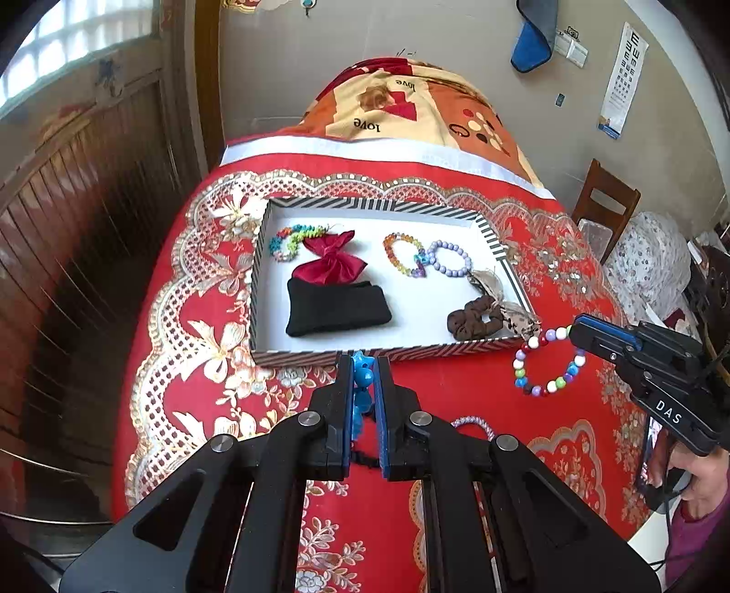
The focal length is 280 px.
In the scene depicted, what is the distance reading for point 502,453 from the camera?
6.0 cm

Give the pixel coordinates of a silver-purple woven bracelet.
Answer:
(470, 420)

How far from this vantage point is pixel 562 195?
914 mm

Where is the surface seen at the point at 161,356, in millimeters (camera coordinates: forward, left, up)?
(239, 211, -61)

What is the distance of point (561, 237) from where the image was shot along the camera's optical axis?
48.7cm

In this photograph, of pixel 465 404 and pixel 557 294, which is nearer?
pixel 465 404

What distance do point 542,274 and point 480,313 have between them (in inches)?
8.14

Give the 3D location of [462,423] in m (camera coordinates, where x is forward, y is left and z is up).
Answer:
(0.250, -0.101, -0.125)

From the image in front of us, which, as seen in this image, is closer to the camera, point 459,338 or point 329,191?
point 459,338

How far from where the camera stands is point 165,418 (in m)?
0.204

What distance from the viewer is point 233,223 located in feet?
1.188

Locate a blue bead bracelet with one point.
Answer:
(363,378)

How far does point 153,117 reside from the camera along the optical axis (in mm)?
344

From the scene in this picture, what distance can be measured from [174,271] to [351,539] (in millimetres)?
355

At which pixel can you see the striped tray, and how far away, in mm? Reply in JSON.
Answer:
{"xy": [426, 326], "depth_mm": 312}

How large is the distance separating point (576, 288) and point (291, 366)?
1.652 feet

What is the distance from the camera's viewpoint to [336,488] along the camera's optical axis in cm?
20.2

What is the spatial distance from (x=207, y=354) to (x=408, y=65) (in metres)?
0.744

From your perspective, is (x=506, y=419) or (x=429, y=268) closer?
(x=506, y=419)

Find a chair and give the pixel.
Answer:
(602, 205)

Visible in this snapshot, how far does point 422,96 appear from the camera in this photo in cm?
53.3
